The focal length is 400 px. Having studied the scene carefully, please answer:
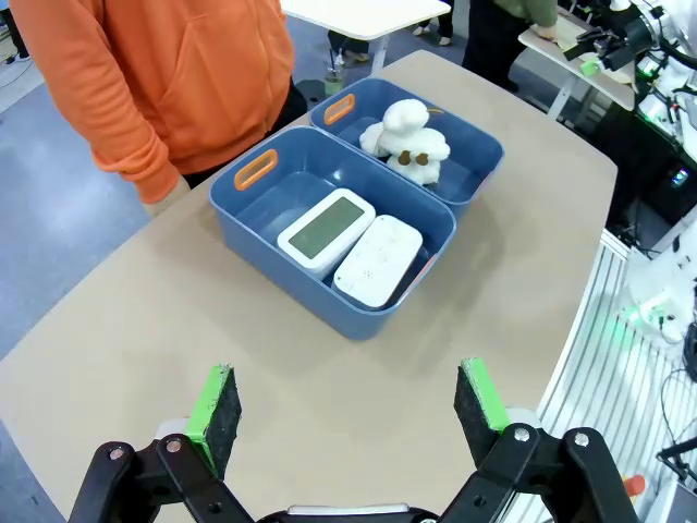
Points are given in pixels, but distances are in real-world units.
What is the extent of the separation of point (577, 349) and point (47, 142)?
104.44 inches

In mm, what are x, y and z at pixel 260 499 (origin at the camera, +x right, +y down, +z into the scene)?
(-96, 255, 375)

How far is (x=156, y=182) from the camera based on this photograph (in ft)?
1.784

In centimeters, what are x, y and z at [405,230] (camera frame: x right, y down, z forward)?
(7.6, -4.9, 51.6)

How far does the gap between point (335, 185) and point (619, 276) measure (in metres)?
0.724

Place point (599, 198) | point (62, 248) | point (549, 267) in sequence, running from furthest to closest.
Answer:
point (62, 248) > point (599, 198) > point (549, 267)

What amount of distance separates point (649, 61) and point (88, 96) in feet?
9.213

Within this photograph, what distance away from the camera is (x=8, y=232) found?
1436 millimetres

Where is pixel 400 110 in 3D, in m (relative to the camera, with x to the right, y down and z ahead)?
(0.077, -0.231, 0.548)

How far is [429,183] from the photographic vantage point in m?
0.612

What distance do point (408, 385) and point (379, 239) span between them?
18.7cm

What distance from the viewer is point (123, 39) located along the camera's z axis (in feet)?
1.366

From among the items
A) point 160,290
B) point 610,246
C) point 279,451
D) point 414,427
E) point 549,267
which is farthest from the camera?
point 610,246

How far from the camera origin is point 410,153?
22.49 inches

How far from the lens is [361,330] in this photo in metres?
0.458

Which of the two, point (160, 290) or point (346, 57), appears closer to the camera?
point (160, 290)

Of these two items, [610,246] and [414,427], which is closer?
[414,427]

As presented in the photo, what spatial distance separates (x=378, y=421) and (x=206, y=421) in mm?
370

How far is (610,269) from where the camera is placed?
2.661ft

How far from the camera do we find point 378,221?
520mm

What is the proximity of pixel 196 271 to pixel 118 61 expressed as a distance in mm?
334

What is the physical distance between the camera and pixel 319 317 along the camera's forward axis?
49.9cm

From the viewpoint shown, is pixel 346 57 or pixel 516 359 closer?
pixel 516 359
